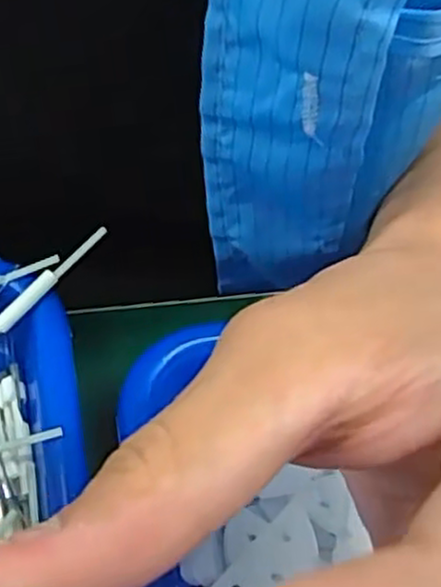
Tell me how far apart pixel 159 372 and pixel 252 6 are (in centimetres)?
10.9

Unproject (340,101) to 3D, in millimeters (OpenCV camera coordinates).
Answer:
(27, -43, 175)

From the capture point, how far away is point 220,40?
0.18 m

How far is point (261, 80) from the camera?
18.4 cm

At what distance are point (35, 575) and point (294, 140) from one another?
0.479 feet

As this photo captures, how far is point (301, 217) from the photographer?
0.801 ft

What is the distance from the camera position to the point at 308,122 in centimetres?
18.8

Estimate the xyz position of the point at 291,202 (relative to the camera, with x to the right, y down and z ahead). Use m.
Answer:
(0.022, -0.028, 0.236)

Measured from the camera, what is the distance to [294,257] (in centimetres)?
26.4

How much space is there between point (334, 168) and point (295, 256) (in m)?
0.06

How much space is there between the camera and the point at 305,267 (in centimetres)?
27.1

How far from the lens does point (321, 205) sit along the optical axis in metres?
0.24

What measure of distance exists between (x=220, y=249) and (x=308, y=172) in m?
0.06

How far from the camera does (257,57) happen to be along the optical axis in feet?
0.58

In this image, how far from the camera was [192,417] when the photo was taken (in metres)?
0.11

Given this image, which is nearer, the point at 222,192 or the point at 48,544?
the point at 48,544

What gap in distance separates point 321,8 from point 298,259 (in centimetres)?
12.3

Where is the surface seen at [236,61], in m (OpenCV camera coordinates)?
(0.004, -0.055, 0.183)
